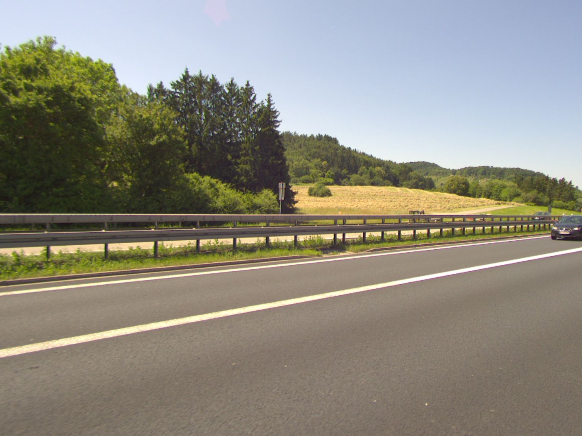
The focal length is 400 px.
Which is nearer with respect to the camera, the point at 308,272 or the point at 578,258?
the point at 308,272

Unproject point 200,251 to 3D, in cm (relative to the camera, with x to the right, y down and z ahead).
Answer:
(-278, 101, 1261)

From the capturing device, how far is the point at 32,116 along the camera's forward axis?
2270 centimetres

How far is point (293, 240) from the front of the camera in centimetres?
1572

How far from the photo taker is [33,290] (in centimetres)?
776

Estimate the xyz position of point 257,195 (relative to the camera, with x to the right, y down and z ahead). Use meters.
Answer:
(-4.67, -3.04, 57.37)

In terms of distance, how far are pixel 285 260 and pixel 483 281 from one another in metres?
5.82

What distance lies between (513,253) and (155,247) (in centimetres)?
1229

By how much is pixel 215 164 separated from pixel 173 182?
92.2 ft

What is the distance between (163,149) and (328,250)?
1788 centimetres

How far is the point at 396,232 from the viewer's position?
2038 centimetres

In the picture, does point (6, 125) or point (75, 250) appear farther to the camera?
point (6, 125)

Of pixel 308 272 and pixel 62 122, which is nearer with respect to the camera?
pixel 308 272

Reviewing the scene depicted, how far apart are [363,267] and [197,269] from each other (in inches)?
171

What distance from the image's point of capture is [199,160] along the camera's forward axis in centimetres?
5751

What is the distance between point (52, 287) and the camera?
8.04 m

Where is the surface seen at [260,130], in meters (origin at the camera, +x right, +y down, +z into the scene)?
(-4.37, -12.27, 59.06)

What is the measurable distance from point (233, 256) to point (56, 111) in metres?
17.4

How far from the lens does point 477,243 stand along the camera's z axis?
1897 centimetres

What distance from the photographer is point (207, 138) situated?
5839 centimetres

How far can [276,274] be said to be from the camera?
31.5ft

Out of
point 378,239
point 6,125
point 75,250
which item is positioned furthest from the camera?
point 6,125

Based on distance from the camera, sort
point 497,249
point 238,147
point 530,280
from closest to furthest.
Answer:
point 530,280, point 497,249, point 238,147
